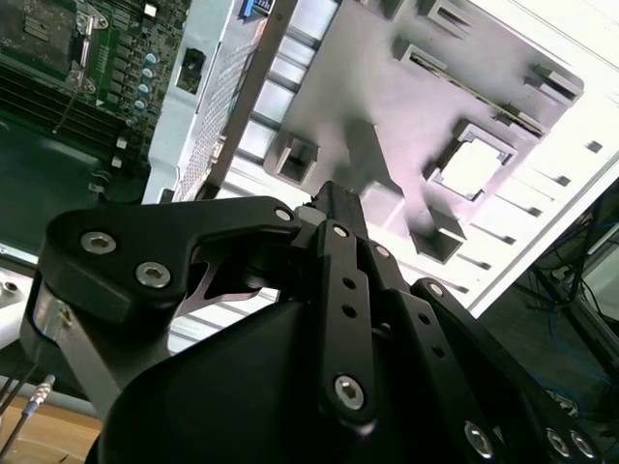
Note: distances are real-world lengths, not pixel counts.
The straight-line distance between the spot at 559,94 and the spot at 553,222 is 0.152 m.
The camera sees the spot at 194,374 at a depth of 0.063 m.
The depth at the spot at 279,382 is 0.069 m.
